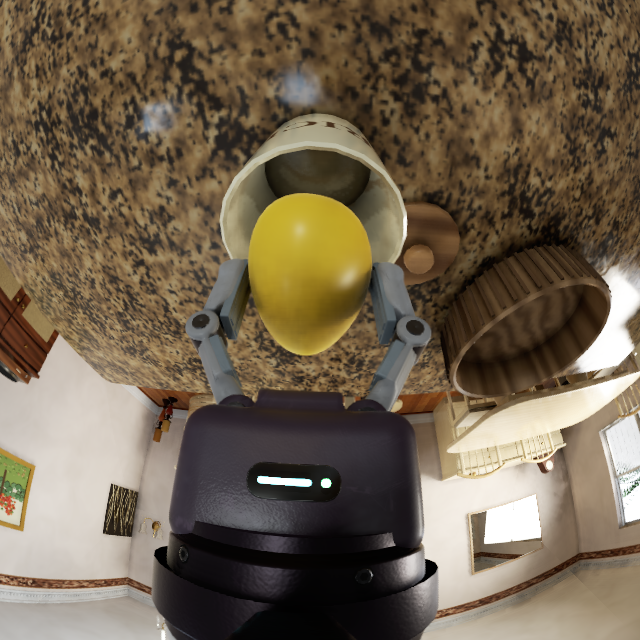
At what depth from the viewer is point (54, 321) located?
40.0 centimetres

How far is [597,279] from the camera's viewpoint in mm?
205

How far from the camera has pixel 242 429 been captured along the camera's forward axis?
0.056 m

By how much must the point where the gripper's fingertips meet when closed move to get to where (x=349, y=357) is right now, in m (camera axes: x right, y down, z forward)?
(0.053, 0.079, 0.334)

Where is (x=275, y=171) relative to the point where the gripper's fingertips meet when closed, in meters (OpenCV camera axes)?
(-0.036, -0.117, 0.104)

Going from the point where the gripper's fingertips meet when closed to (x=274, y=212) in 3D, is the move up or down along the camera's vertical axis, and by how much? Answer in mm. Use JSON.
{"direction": "up", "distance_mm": 22}

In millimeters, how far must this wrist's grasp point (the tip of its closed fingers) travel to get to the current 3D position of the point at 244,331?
308

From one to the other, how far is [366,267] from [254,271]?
42 mm

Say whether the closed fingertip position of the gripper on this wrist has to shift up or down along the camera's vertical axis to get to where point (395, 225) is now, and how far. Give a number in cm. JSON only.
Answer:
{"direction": "up", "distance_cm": 3.8}

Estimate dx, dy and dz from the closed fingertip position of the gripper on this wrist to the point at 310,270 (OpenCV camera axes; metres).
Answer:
(0.001, 0.001, -0.031)

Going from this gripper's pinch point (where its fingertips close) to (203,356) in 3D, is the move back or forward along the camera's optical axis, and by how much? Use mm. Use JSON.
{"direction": "back", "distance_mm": 32}

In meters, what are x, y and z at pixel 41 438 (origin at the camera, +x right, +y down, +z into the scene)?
(-2.257, 0.960, 1.272)

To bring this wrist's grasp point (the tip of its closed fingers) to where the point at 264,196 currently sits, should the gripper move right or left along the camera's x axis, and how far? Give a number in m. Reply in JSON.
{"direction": "left", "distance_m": 0.043}

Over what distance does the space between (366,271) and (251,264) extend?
0.044m

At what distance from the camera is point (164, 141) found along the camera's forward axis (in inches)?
7.61

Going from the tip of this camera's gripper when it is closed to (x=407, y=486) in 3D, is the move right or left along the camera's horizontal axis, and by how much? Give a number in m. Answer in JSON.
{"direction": "right", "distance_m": 0.022}

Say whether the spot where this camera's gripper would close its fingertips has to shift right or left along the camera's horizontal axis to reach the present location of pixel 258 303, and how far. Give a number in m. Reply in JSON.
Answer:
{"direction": "left", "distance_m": 0.020}

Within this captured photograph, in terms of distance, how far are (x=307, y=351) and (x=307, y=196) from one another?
6.2 centimetres

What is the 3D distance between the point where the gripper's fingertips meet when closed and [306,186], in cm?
15.8

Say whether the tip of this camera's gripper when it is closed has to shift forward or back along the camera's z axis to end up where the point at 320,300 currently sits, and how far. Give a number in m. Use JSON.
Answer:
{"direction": "back", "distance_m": 0.026}
